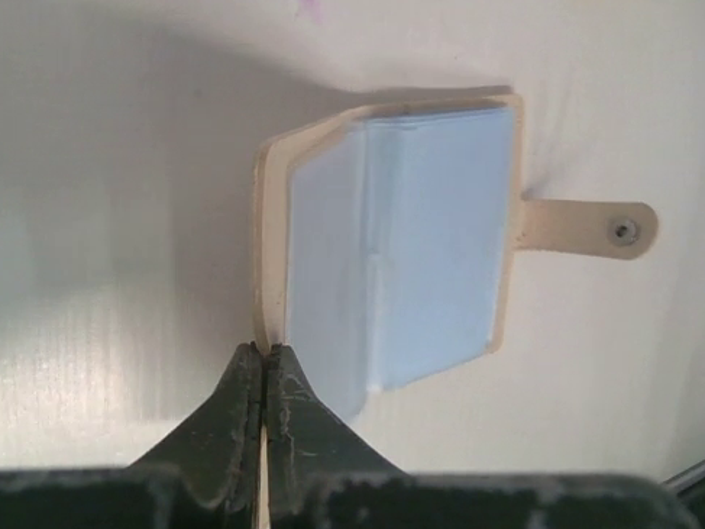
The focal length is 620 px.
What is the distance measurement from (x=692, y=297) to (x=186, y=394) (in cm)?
31.7

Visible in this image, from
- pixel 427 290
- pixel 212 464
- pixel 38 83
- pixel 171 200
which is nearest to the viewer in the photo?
pixel 212 464

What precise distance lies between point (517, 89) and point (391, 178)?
0.272ft

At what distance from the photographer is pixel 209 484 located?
0.07 m

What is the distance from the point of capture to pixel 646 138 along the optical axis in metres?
0.31

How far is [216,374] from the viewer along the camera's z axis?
0.19 meters

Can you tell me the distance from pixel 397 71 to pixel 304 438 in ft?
0.49

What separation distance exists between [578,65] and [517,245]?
0.08 meters

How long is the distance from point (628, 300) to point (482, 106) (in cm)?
16.0

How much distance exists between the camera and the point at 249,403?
4.07 inches

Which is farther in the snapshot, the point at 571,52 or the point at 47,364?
the point at 571,52

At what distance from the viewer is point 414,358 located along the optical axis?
0.755 feet

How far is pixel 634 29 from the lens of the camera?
284mm

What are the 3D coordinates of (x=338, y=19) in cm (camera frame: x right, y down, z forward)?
(-0.5, -7.3, 18.9)

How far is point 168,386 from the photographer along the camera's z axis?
18.0cm

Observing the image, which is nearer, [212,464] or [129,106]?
[212,464]

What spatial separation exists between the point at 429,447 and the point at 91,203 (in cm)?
17.5

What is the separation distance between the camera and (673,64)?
31.1cm

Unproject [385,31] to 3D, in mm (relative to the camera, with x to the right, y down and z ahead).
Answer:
(10, -73, 201)

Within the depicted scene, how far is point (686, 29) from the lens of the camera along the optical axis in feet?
1.02

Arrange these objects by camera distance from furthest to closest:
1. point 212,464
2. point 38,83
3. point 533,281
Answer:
point 533,281 → point 38,83 → point 212,464

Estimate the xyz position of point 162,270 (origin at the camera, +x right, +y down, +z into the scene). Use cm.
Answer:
(-5.4, 0.2, 17.0)

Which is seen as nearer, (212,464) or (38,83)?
(212,464)
